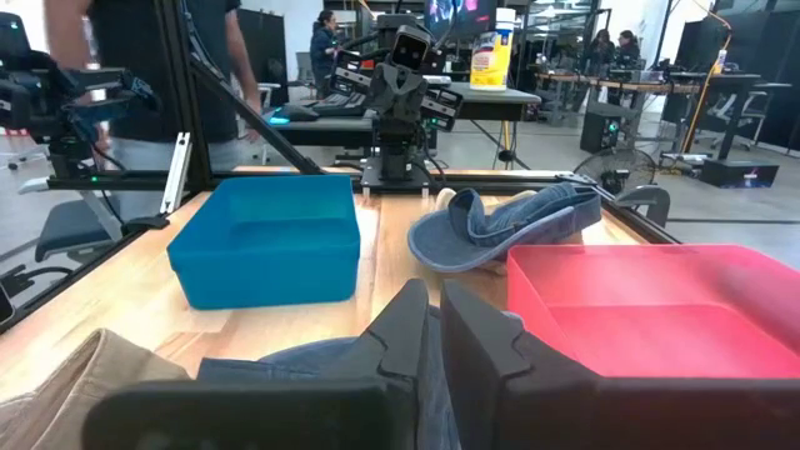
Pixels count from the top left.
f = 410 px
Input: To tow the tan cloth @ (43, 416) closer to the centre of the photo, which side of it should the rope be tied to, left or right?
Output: Right.
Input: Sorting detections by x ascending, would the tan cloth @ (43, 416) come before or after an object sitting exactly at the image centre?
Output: Before.
